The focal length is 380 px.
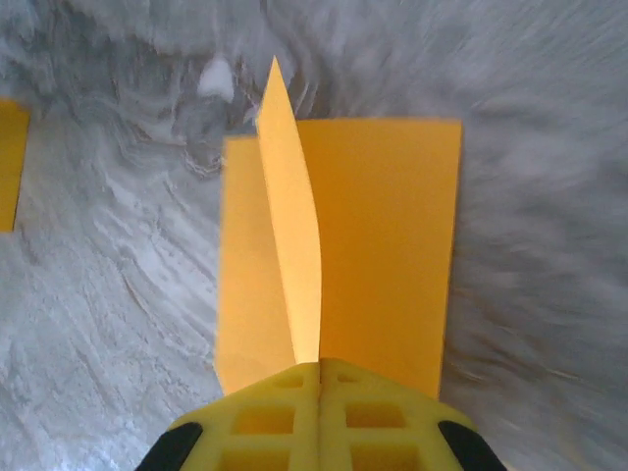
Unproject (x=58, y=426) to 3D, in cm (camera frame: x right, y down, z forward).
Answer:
(-15.1, 11.2, 22.3)

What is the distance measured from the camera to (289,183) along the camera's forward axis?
13.2 cm

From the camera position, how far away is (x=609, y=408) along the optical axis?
0.10 meters

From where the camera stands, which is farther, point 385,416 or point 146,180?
point 146,180

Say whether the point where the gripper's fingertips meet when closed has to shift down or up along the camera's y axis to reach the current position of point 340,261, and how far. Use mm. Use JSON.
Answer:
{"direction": "up", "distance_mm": 26}

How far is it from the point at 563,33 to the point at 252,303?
0.14 meters

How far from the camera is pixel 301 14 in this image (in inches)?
5.85

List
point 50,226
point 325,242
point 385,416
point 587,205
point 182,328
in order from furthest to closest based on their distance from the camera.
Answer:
point 50,226 > point 182,328 > point 325,242 > point 587,205 > point 385,416

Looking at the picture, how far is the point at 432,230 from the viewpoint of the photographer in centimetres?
12.5

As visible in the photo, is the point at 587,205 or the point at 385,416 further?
the point at 587,205

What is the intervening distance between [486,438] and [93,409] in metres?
0.20

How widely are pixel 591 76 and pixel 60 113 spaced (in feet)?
0.83

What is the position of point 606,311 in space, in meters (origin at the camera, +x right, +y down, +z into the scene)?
(0.081, 0.021, 0.105)

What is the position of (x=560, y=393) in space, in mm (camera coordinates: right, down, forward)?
(71, 46, 110)

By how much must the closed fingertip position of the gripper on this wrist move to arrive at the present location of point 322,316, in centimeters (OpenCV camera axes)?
(0.1, -0.7, 4.4)

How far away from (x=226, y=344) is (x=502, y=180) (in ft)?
0.41

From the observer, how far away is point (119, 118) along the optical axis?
0.20m

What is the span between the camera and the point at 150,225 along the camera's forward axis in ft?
0.61

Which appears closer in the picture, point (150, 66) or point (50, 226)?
point (150, 66)

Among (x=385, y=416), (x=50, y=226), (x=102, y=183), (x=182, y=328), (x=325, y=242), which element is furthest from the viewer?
(x=50, y=226)

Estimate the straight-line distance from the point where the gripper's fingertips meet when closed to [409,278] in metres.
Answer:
0.05

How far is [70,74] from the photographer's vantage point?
216 mm

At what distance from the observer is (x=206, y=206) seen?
0.17m

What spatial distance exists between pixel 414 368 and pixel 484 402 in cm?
2.3

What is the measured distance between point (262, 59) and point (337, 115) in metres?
0.04

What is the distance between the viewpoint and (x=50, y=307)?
0.742 feet

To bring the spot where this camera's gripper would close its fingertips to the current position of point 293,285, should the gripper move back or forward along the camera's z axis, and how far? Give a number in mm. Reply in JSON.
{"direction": "forward", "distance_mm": 46}
